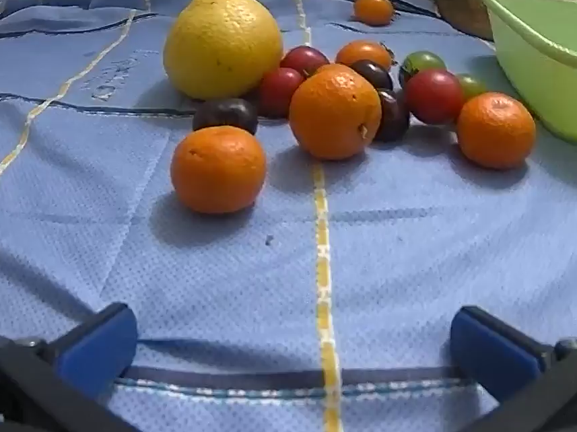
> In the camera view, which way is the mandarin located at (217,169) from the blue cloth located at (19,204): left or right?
right
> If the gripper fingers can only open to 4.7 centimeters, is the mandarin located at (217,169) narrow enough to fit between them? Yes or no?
yes
